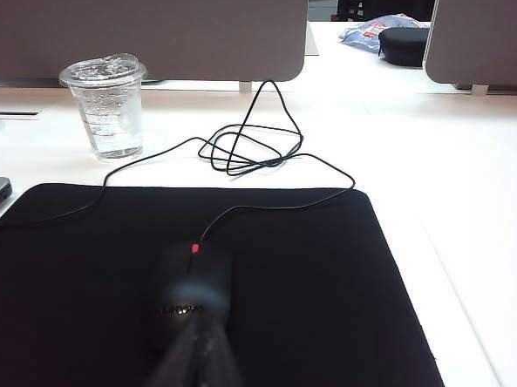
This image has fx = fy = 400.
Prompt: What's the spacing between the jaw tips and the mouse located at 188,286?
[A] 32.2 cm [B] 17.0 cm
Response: B

